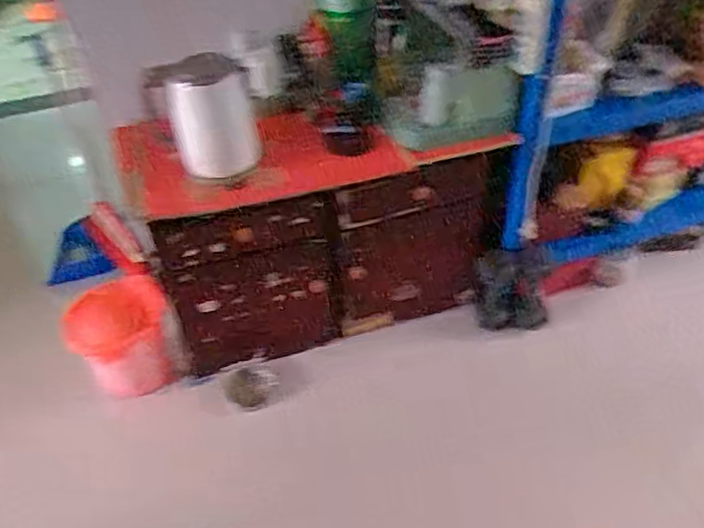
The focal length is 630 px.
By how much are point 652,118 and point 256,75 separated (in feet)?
3.20

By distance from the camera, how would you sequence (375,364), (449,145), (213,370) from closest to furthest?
(449,145)
(213,370)
(375,364)

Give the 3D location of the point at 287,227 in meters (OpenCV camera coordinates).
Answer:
(-0.143, -0.080, 1.382)

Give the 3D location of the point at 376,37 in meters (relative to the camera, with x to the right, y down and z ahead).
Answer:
(0.053, -0.499, 1.379)

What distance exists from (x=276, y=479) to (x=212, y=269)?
0.61 metres

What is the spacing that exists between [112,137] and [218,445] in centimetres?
79.4

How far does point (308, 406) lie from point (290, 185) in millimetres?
656

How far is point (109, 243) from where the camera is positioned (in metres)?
1.80

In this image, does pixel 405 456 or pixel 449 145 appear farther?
pixel 405 456

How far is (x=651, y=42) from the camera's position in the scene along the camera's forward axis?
140.9 centimetres

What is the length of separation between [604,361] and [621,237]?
1.172 ft

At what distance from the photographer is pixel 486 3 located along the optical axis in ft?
4.22

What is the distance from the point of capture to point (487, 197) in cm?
155.1

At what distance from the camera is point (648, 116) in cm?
154.6

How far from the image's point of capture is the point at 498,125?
1.38 metres

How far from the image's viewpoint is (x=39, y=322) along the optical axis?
159.1 centimetres

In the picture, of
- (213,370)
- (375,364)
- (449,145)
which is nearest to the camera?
(449,145)

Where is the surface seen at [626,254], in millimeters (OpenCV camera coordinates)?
(781, -26, 1777)

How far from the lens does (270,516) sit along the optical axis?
1.62 meters

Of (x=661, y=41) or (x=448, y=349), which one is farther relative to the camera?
(x=448, y=349)

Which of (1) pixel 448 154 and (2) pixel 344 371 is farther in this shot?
(2) pixel 344 371

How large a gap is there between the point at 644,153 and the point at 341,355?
0.96 metres

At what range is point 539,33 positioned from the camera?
4.145ft
